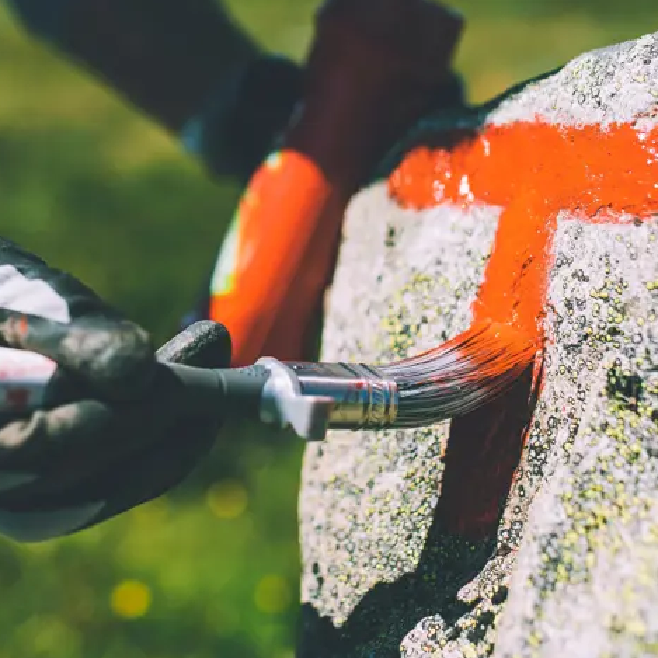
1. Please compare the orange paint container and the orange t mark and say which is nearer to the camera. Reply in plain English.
The nearer one is the orange t mark.
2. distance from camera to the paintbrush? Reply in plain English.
Roughly 45.1cm from the viewpoint.
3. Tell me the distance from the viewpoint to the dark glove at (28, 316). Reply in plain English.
46.0cm.
